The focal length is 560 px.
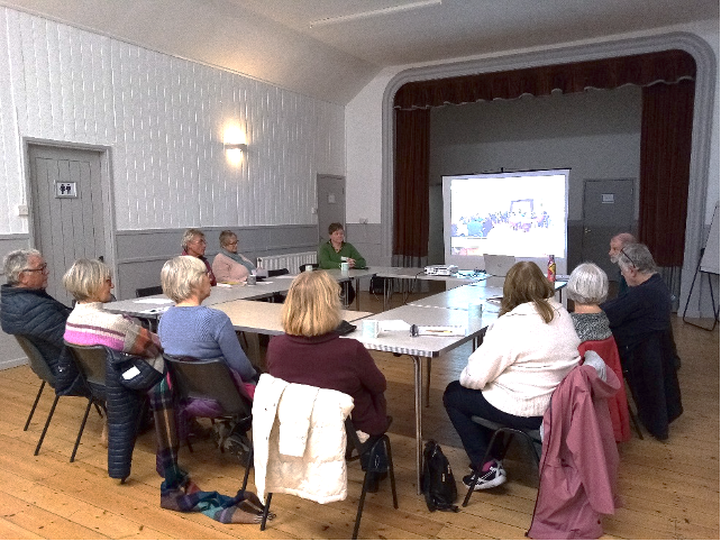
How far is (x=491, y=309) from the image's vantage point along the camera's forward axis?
11.5 feet

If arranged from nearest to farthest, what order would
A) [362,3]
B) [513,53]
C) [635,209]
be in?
[362,3] → [513,53] → [635,209]

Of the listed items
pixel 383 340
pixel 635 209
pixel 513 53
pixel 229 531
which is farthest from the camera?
pixel 635 209

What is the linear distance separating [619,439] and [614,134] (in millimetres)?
7891

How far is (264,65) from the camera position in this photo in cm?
710

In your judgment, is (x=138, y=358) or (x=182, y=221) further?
(x=182, y=221)

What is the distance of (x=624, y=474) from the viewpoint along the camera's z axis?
9.16 feet

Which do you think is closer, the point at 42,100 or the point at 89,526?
the point at 89,526

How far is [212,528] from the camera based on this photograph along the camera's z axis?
2291 mm

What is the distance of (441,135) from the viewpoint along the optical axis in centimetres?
1091

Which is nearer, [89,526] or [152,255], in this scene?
[89,526]

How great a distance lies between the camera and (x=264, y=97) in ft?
24.4

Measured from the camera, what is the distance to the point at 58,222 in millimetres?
5223

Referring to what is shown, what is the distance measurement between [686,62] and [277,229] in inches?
214

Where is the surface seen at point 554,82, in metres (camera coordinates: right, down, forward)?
(2.54, -2.46, 7.34)

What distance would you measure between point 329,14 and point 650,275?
461 cm

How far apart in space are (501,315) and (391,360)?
2.59 meters

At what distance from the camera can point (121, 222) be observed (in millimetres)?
5719

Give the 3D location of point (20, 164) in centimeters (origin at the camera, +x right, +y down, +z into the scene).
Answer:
(-289, -90, 478)

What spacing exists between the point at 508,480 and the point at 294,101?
6503mm

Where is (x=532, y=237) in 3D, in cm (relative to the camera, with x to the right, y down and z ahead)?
(212, -41, 691)

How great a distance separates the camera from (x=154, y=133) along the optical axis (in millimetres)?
6004

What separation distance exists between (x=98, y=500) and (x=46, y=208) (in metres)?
3.47
